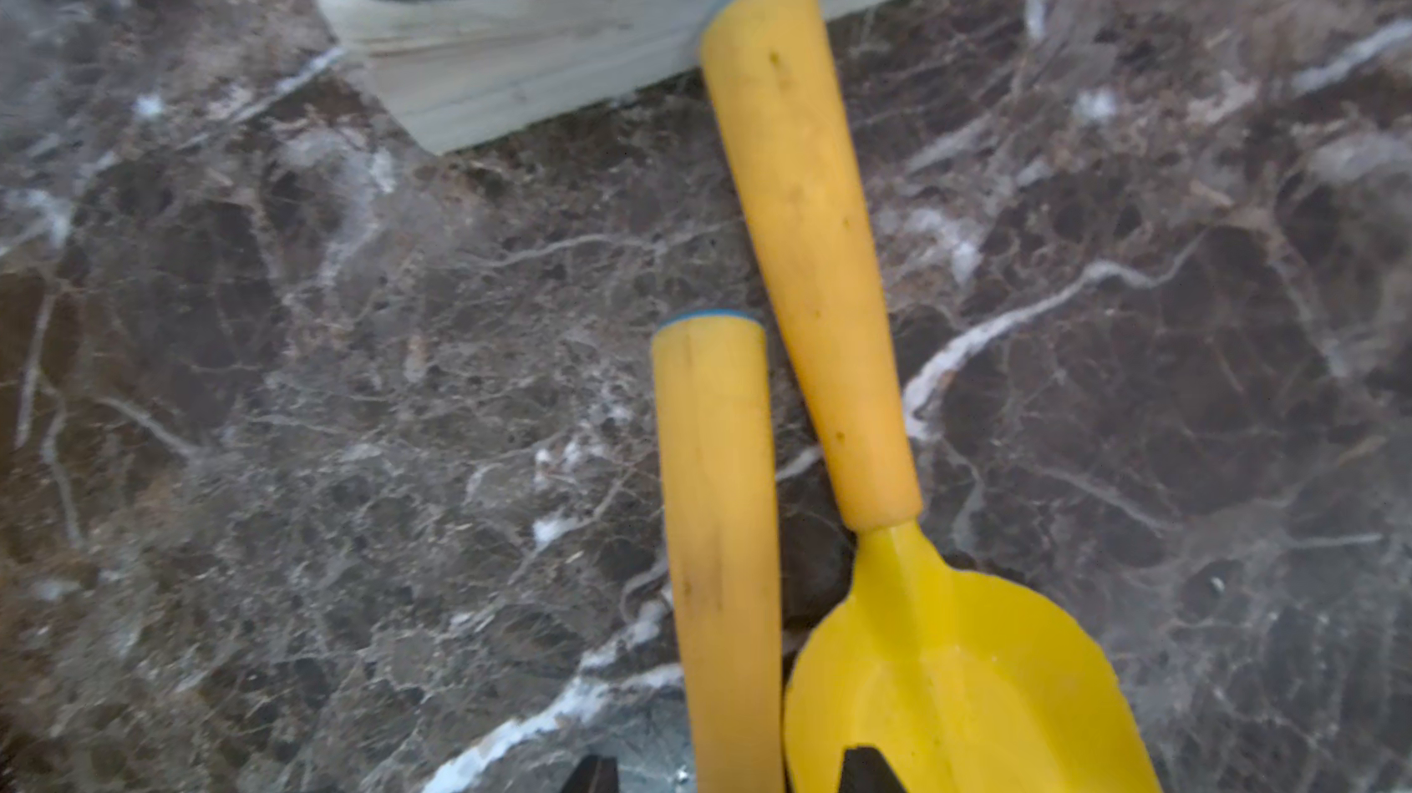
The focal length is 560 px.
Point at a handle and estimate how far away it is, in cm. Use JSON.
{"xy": [765, 44], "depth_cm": 11.3}
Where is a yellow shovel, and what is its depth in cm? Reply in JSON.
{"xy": [950, 670], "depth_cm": 12.0}
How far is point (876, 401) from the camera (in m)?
0.119
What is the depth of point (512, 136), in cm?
14.7
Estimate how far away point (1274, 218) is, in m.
0.124
